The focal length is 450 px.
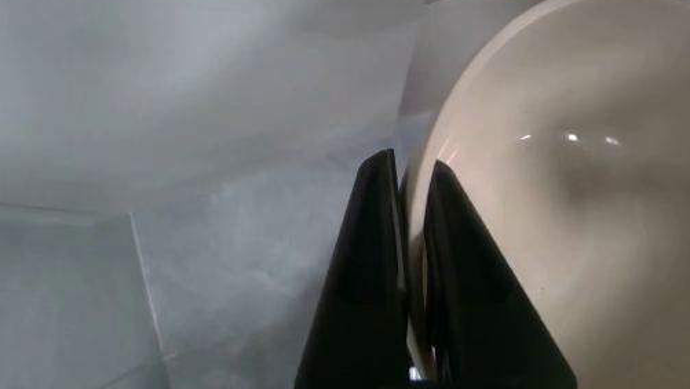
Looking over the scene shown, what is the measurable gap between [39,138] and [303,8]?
22.0 cm

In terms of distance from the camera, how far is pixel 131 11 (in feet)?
0.754

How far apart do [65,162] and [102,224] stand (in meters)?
0.269

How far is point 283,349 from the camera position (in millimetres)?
685

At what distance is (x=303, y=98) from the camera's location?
416 mm

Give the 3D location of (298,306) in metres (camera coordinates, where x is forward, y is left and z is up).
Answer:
(0.685, 0.069, -0.169)

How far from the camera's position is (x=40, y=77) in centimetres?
26.4

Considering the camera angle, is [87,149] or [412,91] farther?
[412,91]

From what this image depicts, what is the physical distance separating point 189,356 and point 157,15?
1.884ft

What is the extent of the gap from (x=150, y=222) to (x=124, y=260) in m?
0.063

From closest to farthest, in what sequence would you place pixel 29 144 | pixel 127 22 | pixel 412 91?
pixel 127 22, pixel 29 144, pixel 412 91

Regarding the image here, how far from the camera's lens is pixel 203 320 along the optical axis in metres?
0.686

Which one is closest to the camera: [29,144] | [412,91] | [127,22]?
[127,22]

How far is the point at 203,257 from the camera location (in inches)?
27.14

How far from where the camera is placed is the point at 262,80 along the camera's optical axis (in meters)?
0.352

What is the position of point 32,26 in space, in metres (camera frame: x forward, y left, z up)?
(0.222, 0.150, 0.080)

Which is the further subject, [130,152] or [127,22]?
[130,152]

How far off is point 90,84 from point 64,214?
31.6cm

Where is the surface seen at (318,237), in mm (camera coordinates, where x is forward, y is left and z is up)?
(688, 38, -66)

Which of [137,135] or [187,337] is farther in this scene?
[187,337]

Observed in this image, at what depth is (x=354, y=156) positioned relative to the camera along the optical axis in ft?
2.286

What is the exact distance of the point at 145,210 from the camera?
684 mm

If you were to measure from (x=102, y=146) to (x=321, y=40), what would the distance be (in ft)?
0.691
